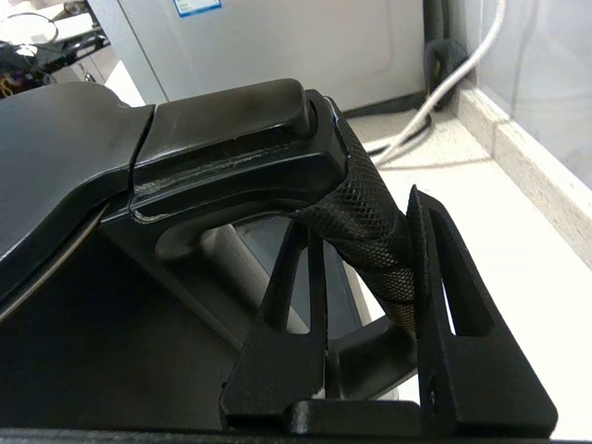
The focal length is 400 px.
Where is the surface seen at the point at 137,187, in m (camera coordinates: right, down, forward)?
(-0.032, -0.007, 0.086)

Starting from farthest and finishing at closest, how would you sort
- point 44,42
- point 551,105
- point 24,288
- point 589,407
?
point 44,42, point 551,105, point 589,407, point 24,288

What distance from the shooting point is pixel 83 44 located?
130.3cm

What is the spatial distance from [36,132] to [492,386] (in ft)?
0.379

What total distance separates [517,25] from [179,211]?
1.205ft

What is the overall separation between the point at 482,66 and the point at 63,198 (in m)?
0.433

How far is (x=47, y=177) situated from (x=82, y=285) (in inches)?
0.96

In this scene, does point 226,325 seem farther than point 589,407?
No

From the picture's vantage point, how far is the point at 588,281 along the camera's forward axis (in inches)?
11.05

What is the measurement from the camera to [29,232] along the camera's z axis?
0.080m

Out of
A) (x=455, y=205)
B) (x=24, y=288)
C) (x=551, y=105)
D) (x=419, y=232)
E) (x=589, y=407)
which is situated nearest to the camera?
(x=24, y=288)

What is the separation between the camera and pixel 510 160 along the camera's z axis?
14.74 inches

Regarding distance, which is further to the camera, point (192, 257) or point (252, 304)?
point (252, 304)

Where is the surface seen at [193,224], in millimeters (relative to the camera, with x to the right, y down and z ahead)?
(-22, 1, 90)

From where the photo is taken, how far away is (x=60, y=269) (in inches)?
3.27

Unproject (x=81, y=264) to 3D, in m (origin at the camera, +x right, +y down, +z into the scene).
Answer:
(-0.043, 0.009, 0.085)

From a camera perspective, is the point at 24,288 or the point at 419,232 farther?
the point at 419,232

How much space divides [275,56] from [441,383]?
17.13 inches

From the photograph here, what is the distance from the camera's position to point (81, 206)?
0.279 ft

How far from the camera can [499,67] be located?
375 millimetres

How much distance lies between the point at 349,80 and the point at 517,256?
28.2cm

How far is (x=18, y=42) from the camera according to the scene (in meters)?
1.249

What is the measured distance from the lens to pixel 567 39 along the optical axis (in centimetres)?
27.6
